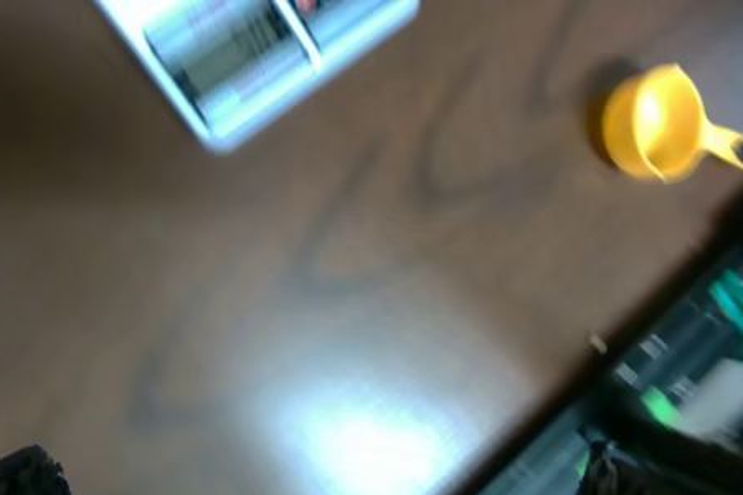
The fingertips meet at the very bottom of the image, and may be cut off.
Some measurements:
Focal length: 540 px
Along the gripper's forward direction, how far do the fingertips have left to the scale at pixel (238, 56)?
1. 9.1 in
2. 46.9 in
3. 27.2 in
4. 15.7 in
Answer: 1
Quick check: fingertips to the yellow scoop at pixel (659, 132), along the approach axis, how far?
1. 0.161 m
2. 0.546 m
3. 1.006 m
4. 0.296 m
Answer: 4
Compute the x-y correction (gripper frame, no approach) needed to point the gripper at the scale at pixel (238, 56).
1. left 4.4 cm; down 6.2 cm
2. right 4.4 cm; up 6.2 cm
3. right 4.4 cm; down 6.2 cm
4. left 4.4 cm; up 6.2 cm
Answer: 4
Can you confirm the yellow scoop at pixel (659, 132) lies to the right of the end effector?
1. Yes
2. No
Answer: 1
